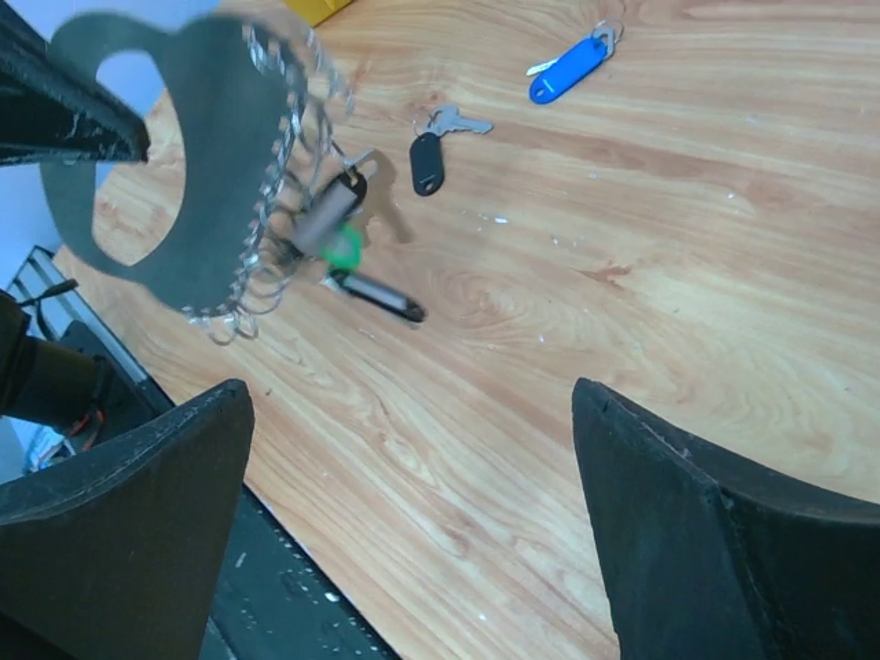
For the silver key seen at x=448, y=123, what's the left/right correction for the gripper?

2.9 cm right.

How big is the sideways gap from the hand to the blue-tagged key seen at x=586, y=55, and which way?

10.5 cm right.

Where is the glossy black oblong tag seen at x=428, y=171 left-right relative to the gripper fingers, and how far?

1.5 cm right.

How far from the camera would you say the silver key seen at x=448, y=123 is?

Approximately 38.3 cm.

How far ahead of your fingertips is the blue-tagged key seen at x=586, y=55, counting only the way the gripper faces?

Approximately 25.3 cm.

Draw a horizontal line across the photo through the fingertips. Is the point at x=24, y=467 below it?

Yes.

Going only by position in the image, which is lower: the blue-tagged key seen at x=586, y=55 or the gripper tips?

The gripper tips.

